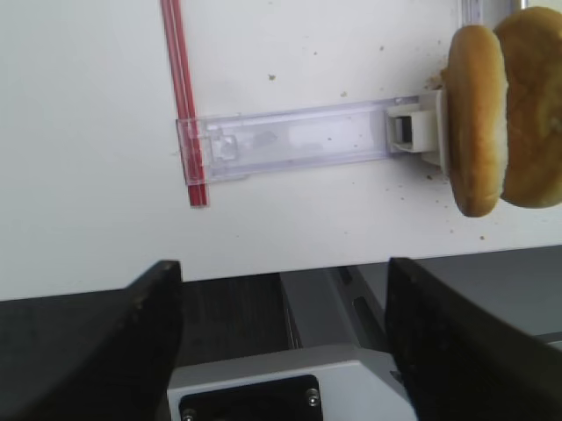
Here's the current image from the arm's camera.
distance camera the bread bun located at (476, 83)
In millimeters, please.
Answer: 169 mm
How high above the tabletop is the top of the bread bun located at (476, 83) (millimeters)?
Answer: 92 mm
